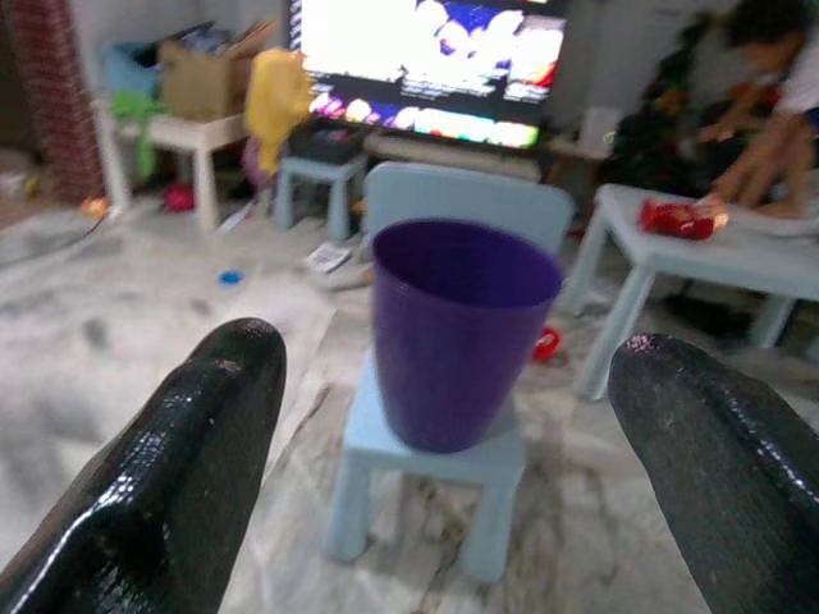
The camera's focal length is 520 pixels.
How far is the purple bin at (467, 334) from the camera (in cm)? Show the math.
Physical size: about 37.3 cm
Endpoints: (467, 223), (467, 448)
Apparent size = 448 - 223 = 225 px
Distance from the camera = focal length * physical size / apparent size = 520 * 37.3 / 225 = 86.2 cm
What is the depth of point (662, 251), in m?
1.24
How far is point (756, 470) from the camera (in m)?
0.06
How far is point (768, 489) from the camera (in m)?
0.06
